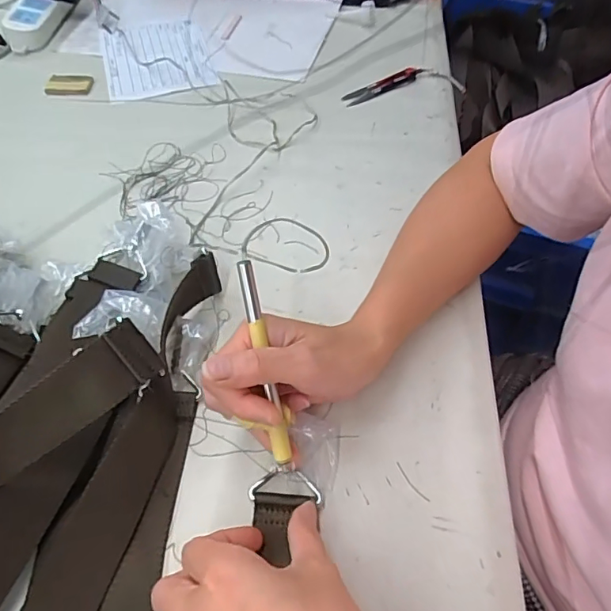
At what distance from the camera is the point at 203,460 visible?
35.2 centimetres

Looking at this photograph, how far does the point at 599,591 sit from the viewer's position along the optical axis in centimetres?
30.1

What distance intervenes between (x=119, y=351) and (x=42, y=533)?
121 millimetres

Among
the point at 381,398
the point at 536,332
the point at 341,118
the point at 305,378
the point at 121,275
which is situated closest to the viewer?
the point at 305,378

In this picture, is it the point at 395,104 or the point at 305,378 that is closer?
the point at 305,378

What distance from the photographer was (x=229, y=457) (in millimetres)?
351

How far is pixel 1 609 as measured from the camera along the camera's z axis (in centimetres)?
28.8

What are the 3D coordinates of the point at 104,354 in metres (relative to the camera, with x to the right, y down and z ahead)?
(-0.124, 0.030, 0.311)

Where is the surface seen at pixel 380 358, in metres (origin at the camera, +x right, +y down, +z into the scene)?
(0.050, 0.035, 0.341)

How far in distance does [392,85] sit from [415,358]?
0.415m

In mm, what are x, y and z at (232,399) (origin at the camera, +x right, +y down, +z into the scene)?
(-42, 54, 291)

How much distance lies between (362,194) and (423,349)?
0.196 m

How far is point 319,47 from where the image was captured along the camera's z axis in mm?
728

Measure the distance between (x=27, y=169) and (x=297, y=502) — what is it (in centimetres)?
45.6

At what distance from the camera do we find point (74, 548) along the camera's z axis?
310mm

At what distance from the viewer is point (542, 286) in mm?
953

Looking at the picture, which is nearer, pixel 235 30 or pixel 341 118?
pixel 341 118

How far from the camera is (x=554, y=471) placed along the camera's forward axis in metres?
0.356

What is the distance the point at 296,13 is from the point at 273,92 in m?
0.257

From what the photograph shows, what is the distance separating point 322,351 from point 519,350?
2.494 feet

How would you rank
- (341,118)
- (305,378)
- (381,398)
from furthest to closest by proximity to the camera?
(341,118), (381,398), (305,378)

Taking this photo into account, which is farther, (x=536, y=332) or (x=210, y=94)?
(x=536, y=332)

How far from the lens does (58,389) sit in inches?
11.95
